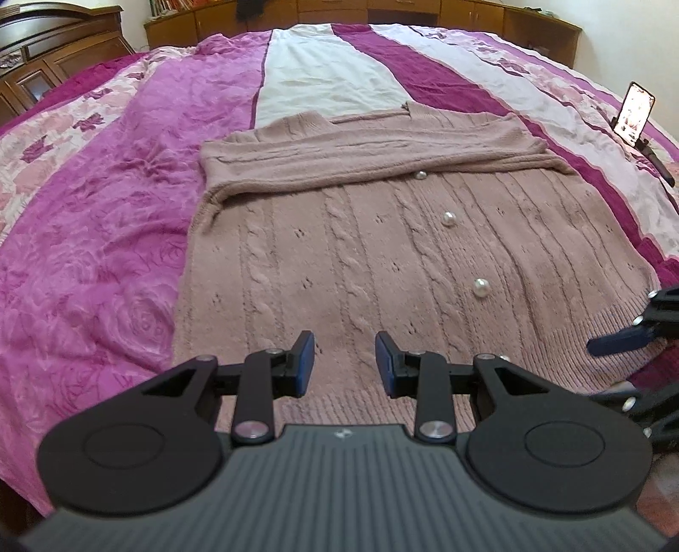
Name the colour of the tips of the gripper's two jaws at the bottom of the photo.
Dark blue

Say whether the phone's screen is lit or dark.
The phone's screen is lit.

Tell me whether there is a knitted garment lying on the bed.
Yes, a knitted garment is lying on the bed.

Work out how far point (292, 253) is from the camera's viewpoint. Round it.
Point (292, 253) sits about 10 inches away.

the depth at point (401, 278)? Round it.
It's about 9 inches away.

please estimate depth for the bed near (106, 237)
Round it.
Close to 11 inches.

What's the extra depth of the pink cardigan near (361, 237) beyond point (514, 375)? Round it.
Around 7 inches, I think.

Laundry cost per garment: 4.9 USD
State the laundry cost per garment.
The laundry cost per garment is 4.9 USD.

